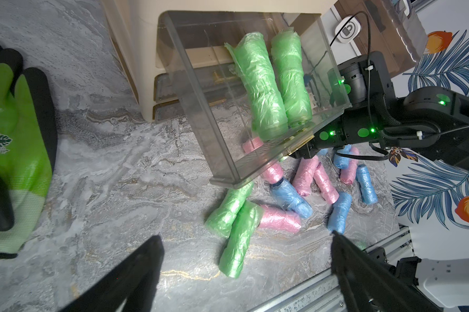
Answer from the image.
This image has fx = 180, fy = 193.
[request] Is the claim 'the green roll seen at (250, 215) is nearer the camera than the pale-green crinkly plastic roll seen at (286, 45)' false?
[reply] yes
[request] Scanning upward from the bottom edge of the image, which of the green roll seen at (250, 215) or the pale-green crinkly plastic roll seen at (286, 45) do you hit last?
[reply] the pale-green crinkly plastic roll
[request] Which would a lidar pulse from the camera bounce back from sooner: the pale-green crinkly plastic roll seen at (286, 45) or the green roll seen at (250, 215)?
[reply] the pale-green crinkly plastic roll
[request] Viewing this photo on a small screen that starts at the top and scrolls down, which of the pale-green crinkly plastic roll seen at (286, 45) or the green roll seen at (250, 215) comes into view last?
[reply] the green roll
